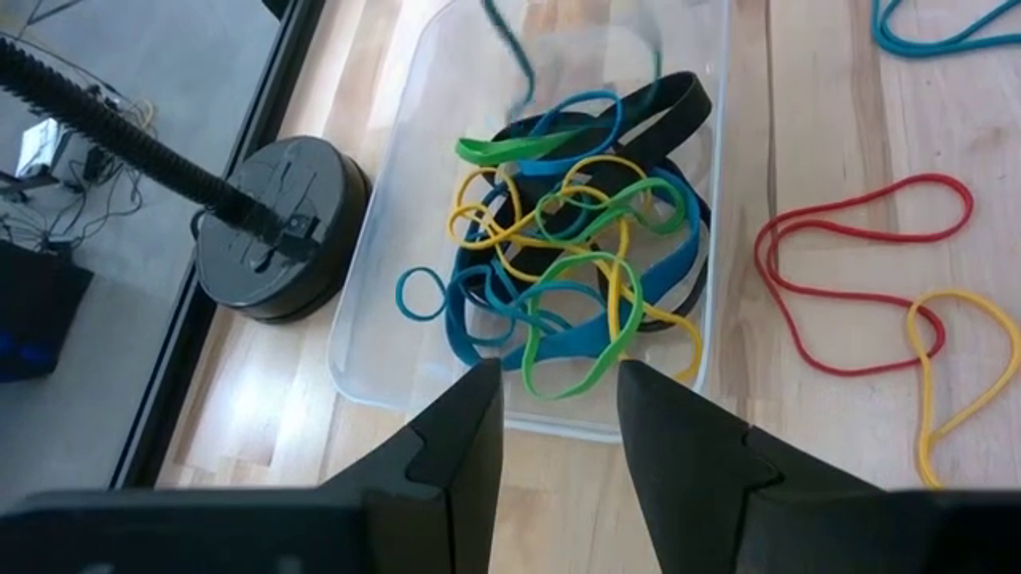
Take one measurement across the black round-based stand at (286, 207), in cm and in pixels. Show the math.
True span ≈ 12.2 cm
Endpoints: (251, 316), (310, 138)
Span in pixels = √((310 - 251)² + (316 - 138)²) = 188 px
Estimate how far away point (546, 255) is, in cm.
23.6
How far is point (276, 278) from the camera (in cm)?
30.5
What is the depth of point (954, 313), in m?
0.186
